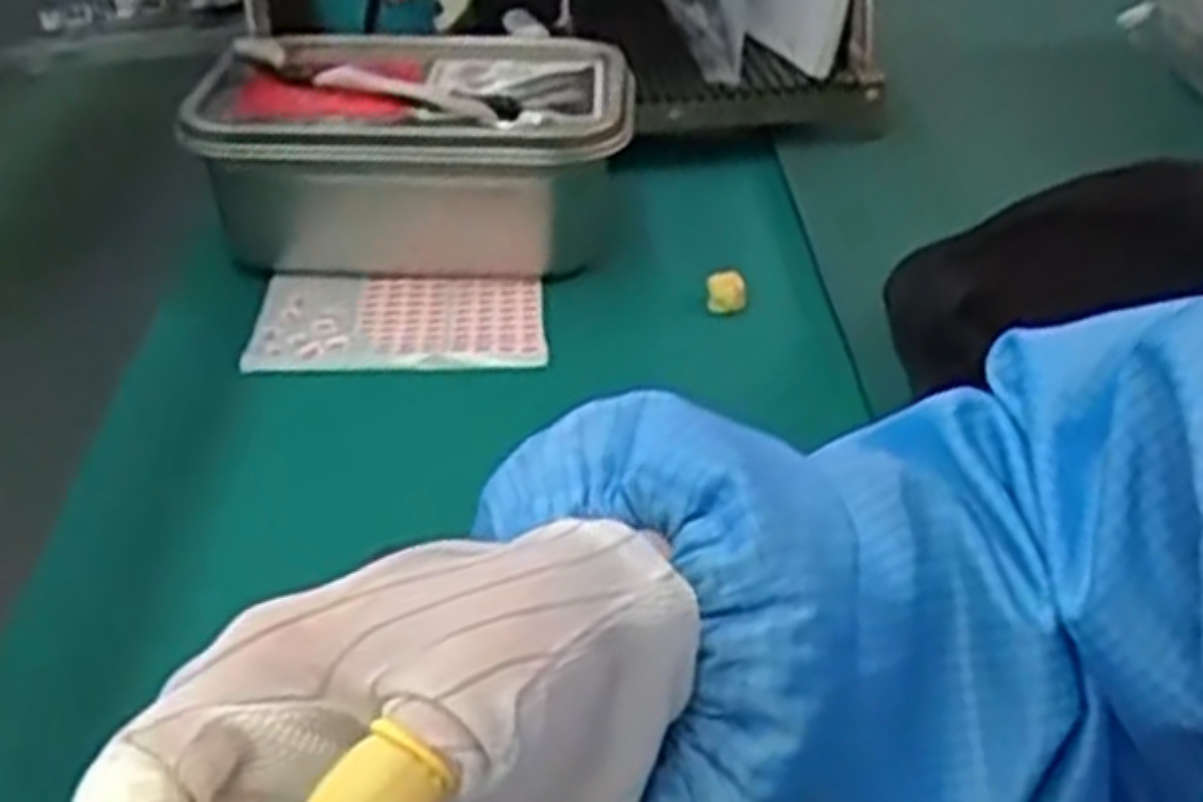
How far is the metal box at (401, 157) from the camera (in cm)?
77.1
